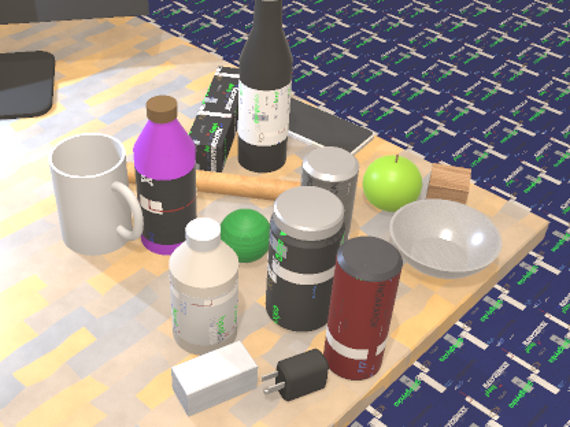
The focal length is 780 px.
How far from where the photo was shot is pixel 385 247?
649mm

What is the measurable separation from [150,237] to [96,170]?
9.9 centimetres

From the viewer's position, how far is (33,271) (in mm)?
787

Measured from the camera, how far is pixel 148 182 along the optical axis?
2.486ft

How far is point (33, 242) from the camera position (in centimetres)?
82.0

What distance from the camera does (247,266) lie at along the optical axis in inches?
32.01

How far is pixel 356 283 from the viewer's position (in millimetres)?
629

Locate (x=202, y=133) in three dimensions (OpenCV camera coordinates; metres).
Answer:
(-0.100, -0.096, 0.924)

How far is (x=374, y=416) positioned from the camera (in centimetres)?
158.2

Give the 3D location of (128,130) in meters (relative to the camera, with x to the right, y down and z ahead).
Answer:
(-0.204, -0.108, 0.991)

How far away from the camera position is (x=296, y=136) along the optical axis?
98.8 cm

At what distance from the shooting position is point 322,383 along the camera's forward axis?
27.08 inches

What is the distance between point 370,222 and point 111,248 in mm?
287

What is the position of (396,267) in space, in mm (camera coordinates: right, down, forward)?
(88, 43, 633)
